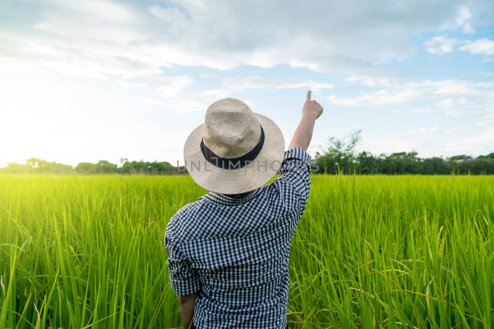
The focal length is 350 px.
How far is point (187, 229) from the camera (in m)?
1.15
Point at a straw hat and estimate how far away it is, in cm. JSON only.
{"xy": [234, 148], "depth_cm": 114.8}
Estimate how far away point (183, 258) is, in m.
1.18
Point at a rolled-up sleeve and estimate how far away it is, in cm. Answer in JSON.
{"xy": [180, 268], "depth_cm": 119.2}
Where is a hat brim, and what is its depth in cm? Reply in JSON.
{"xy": [236, 175], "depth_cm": 116.5}
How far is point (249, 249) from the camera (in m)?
1.17
